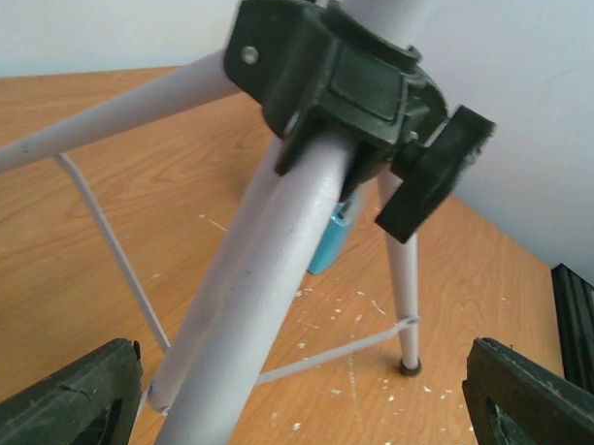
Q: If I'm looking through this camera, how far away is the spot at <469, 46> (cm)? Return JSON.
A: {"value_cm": 67.9}
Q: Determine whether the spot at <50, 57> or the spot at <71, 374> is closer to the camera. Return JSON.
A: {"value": "spot at <71, 374>"}
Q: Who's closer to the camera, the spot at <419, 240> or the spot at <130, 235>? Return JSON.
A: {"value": "spot at <130, 235>"}
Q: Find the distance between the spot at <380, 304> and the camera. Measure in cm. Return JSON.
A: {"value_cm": 41.4}
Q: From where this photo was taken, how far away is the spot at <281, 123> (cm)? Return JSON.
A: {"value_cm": 10.2}
